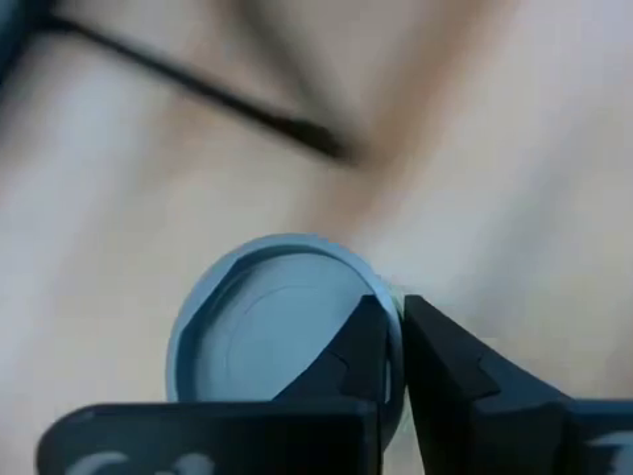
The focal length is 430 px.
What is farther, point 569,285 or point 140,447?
point 569,285

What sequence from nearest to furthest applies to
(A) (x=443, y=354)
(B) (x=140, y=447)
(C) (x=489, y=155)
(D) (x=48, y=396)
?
(B) (x=140, y=447) → (A) (x=443, y=354) → (C) (x=489, y=155) → (D) (x=48, y=396)

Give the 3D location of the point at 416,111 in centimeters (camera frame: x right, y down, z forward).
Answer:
(4.4, -5.5, 18.4)

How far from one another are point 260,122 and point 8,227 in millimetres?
155

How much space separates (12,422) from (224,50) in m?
0.21

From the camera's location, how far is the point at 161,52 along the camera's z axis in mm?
240

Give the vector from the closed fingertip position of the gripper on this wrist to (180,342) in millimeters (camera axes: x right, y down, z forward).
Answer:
(-57, 9, 13)

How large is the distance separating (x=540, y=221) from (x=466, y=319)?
0.05m

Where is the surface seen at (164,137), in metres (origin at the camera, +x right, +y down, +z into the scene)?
(-0.077, -0.051, 0.227)

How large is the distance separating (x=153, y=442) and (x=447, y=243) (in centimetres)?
14.7

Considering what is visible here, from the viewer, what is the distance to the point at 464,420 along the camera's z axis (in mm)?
58

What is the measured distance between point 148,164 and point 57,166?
0.06m

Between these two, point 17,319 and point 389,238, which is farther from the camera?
point 17,319

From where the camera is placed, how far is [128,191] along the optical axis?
8.90 inches

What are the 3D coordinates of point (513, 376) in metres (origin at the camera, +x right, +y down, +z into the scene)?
(0.030, 0.021, 0.062)

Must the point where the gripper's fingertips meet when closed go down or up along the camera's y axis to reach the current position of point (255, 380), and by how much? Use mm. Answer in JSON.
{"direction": "down", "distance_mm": 18}

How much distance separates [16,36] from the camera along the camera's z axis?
25.5cm

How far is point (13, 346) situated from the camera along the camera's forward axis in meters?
0.23

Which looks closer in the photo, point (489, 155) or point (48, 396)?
point (489, 155)

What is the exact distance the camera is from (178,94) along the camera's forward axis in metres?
0.23

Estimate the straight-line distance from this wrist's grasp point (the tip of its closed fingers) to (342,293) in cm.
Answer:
1.4

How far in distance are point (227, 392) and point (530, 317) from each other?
0.358 ft

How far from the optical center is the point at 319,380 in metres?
0.06

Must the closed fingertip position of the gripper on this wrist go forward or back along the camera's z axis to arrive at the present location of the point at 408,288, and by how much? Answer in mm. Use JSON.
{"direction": "forward", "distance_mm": 61}

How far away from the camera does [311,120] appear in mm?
201

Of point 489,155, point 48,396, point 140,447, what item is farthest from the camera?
point 48,396

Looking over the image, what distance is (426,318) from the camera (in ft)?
0.29
